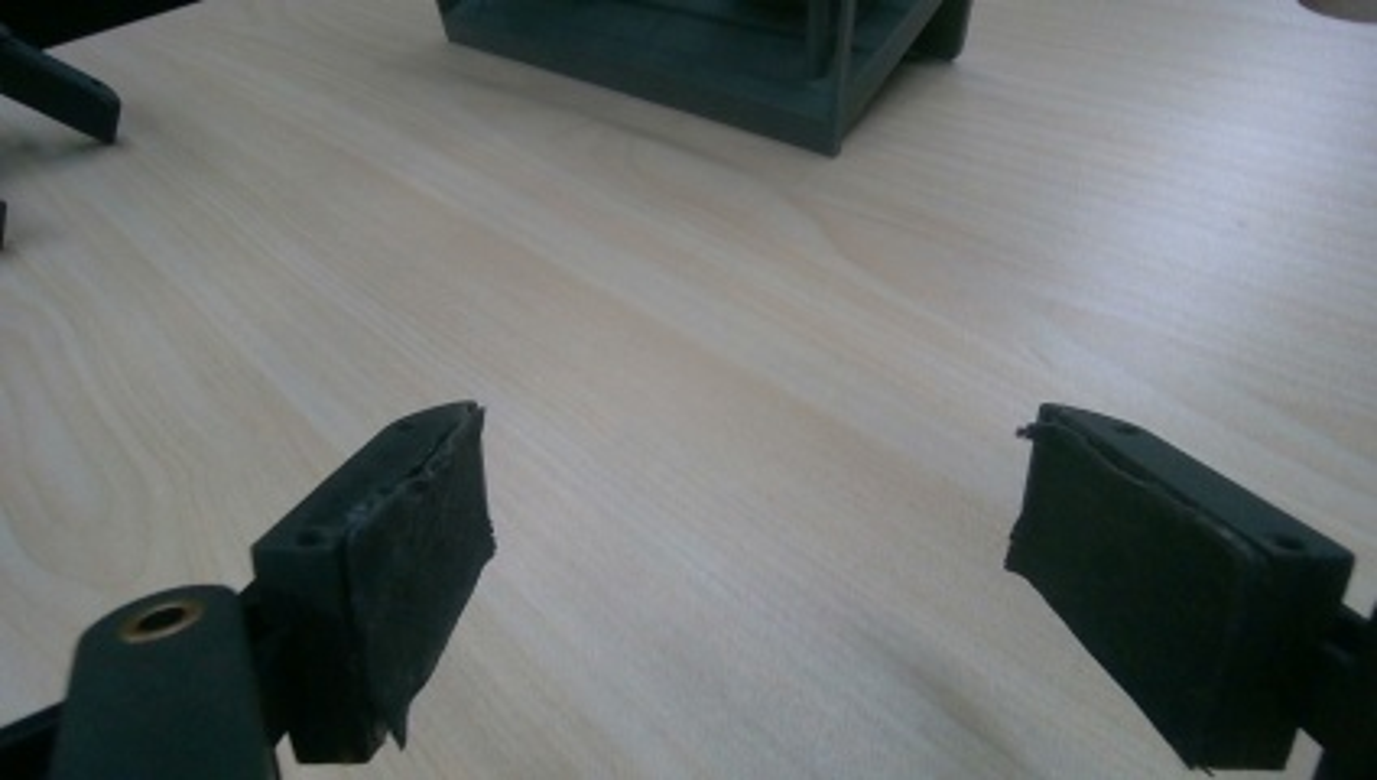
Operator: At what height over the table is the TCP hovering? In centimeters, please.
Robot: 3.9
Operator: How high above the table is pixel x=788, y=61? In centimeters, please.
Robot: 2.1
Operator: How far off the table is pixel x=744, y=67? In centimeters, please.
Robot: 1.9
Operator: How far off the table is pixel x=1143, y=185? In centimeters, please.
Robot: 0.0
